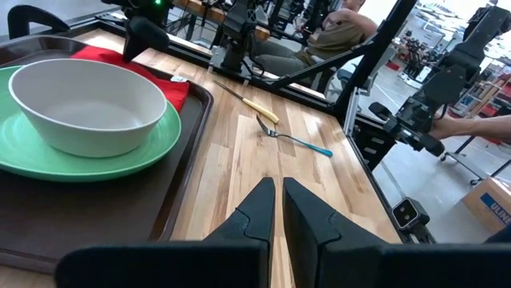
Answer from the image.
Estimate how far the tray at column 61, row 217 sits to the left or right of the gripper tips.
211 mm left

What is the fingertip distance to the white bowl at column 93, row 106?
Around 385 mm

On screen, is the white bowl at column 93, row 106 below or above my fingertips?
Above

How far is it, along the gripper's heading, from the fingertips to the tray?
Around 124 mm

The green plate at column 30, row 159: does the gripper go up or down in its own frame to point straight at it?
Down

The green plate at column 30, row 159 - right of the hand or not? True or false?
False

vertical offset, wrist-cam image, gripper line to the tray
102 mm down

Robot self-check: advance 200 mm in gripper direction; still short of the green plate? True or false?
False

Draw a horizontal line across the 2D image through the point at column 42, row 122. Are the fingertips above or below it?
Below

